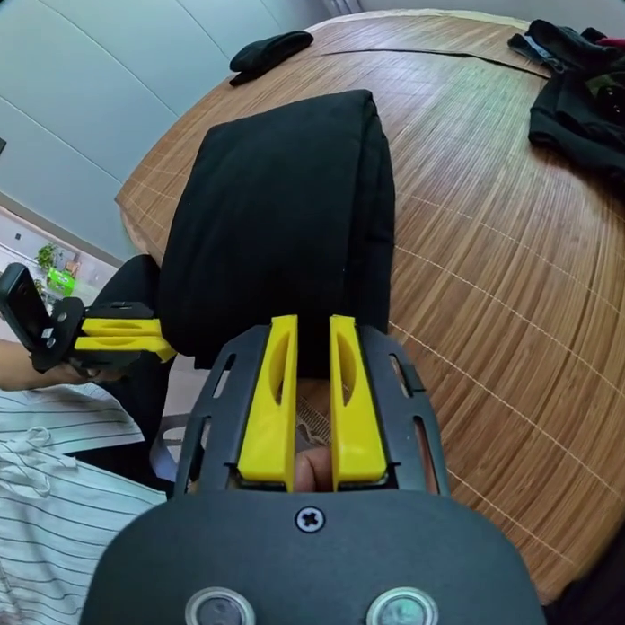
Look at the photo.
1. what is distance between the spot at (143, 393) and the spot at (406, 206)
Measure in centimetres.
Roughly 55.8 centimetres in a straight line.
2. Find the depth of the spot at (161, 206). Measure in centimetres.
56.0 centimetres or so.
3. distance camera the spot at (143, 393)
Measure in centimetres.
The camera is 42.4 centimetres from the spot at (143, 393).
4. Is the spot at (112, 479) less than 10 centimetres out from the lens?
Nope
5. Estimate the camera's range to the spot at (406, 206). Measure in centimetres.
Maybe 27.1 centimetres.
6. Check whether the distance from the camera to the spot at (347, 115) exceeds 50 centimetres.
Nope
